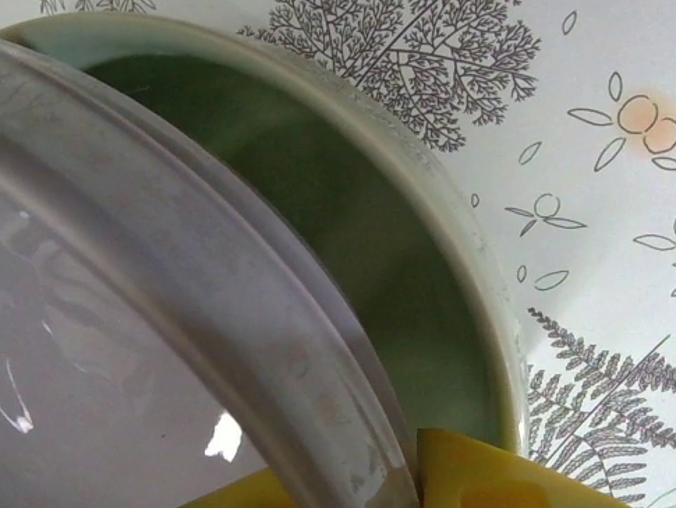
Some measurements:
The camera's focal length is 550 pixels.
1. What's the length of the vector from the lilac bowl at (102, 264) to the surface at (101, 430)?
About 85 mm.
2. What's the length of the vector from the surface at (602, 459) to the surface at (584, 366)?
About 31 mm.
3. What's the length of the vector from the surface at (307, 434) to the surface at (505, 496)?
About 30 mm.
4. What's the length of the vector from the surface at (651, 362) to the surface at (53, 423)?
About 152 mm.
